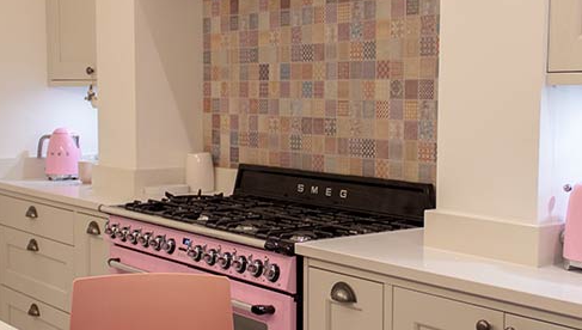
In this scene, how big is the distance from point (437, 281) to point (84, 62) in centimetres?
269

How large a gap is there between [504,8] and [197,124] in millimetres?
1979

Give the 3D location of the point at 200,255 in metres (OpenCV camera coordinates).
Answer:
(-0.30, 0.30, 2.82)

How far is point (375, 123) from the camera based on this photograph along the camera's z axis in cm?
306

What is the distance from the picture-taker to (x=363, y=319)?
7.52ft

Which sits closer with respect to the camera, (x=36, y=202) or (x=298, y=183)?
(x=298, y=183)

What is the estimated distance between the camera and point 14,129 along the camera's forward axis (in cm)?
440

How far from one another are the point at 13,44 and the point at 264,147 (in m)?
1.65

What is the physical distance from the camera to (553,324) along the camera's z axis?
1.82 meters

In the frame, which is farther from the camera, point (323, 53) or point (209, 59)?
point (209, 59)

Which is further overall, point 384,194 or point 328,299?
point 384,194

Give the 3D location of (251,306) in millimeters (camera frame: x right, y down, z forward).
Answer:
(-120, 431, 2593)

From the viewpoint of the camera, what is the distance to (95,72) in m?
4.19

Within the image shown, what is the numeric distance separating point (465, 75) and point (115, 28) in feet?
6.50

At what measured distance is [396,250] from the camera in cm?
235

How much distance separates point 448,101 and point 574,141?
1.17ft

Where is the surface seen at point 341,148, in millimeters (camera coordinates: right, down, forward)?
(191, -62, 3207)

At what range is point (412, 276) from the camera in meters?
2.11

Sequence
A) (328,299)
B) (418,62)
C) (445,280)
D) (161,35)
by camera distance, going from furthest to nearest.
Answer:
1. (161,35)
2. (418,62)
3. (328,299)
4. (445,280)

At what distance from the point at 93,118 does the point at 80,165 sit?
504mm

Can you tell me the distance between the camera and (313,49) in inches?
129

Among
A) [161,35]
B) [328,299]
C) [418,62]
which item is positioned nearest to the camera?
[328,299]

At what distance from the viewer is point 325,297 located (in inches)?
94.9
